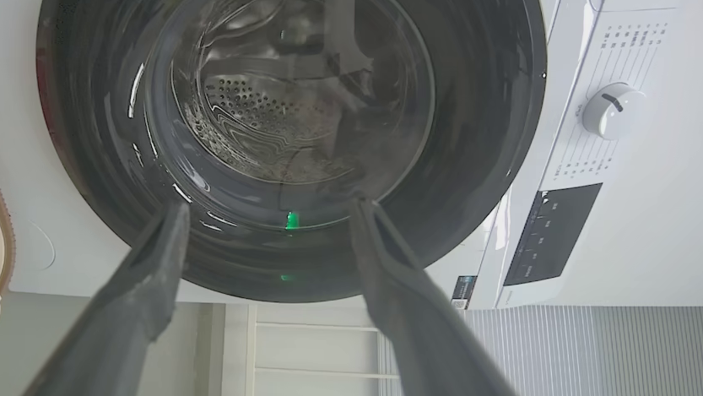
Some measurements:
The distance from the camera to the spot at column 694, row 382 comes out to 193.2 cm.
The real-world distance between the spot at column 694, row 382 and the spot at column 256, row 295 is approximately 217.1 cm.
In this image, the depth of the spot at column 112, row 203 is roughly 44.3 cm.
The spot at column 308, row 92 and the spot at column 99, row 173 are 25.4 cm apart.
